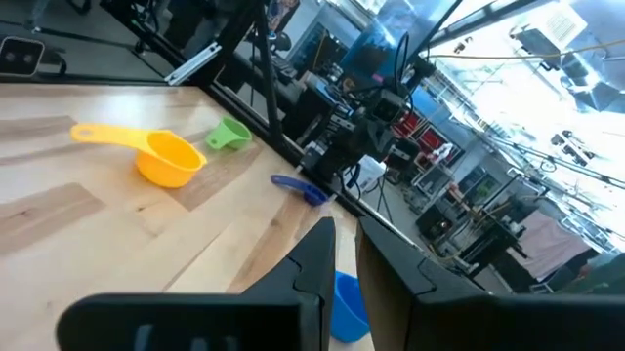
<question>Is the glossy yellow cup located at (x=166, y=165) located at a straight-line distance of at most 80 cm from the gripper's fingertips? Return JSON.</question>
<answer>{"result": true}</answer>
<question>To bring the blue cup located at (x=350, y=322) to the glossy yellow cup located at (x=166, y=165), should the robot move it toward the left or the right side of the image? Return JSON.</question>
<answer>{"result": "left"}</answer>
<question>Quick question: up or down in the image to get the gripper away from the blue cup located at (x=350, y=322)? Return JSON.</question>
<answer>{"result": "up"}</answer>
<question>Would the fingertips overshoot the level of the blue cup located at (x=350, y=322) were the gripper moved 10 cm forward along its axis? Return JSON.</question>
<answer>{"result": false}</answer>
